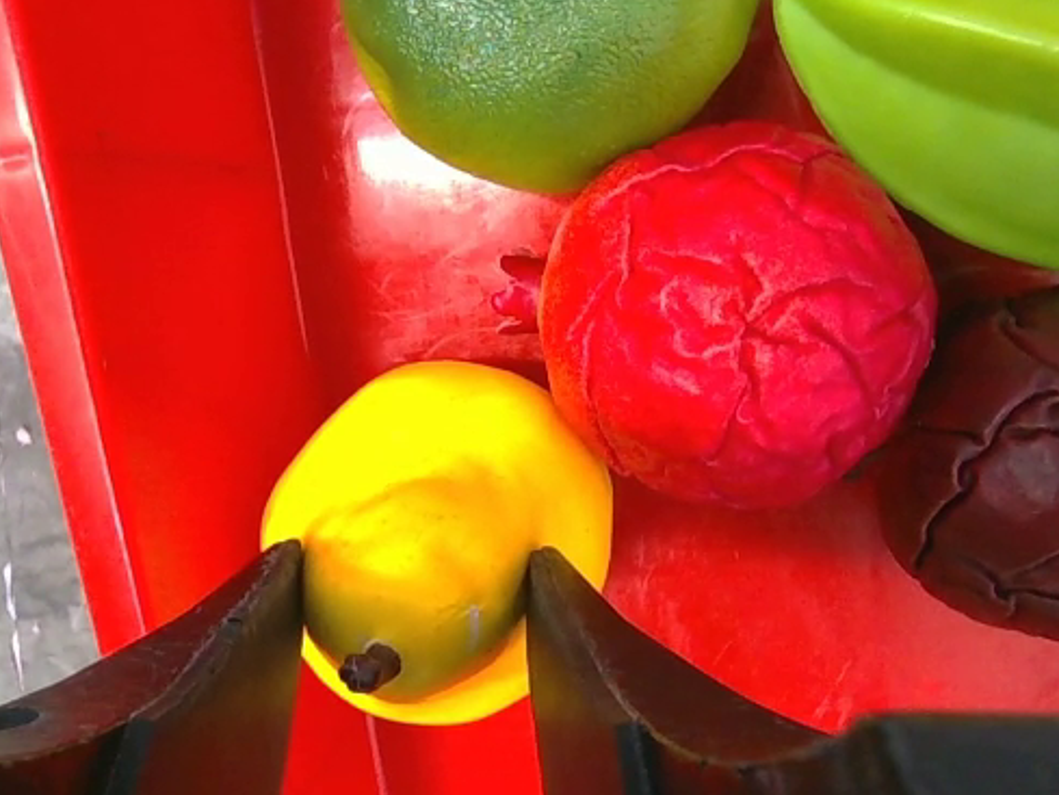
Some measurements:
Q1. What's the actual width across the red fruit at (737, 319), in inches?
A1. 2.3 in.

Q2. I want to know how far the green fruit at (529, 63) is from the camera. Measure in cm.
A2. 13.4 cm.

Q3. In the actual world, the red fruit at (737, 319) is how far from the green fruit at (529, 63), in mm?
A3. 52 mm.

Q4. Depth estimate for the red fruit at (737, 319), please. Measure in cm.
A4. 12.4 cm.

